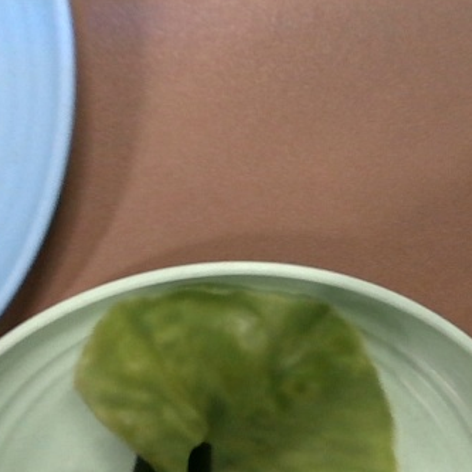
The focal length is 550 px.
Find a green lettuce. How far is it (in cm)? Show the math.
Pixel: (262, 374)
Opposite edges: (75, 371), (393, 431)
Apparent size = √((393 - 75)² + (431 - 371)²) = 324 px
True size ≈ 9.2 cm
Depth = focal length · true size / apparent size = 550 · 9.2 / 324 = 15.6 cm
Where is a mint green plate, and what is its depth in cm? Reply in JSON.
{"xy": [7, 444], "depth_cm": 15.7}
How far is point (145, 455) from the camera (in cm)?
14.4
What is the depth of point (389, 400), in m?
0.157
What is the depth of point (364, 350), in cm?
15.2
